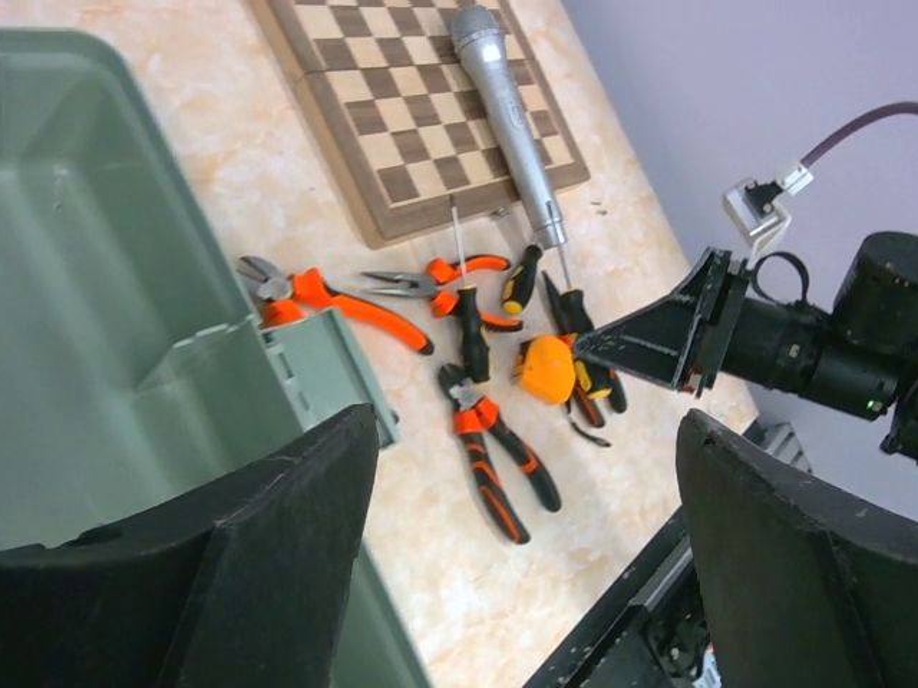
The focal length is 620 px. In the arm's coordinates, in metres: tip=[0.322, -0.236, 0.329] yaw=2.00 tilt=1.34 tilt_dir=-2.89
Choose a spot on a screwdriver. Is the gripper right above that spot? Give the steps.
Screwdriver: pixel (474, 347)
Going straight down, the gripper lands at: (210, 537)
Offset right in the image: about 0.168 m
Offset up in the image: about 0.162 m
Image right, in the arm's axes = (cos(yaw), sin(yaw)) = (cos(2.00), sin(2.00)) = (-0.416, 0.909)
Image up, in the arm's axes = (-sin(yaw), cos(yaw)) = (-0.909, -0.416)
Move = offset right * image right + offset up * image up = 0.168 * (-0.416, 0.909) + 0.162 * (-0.909, -0.416) = (-0.217, 0.085) m
New position = tip + move = (0.322, -0.236) + (-0.217, 0.085) = (0.105, -0.151) m
Length of the move = sqrt((-0.217)^2 + 0.085^2) = 0.233 m
Lined up (within 0.02 m)? 0.233 >= 0.02, so no
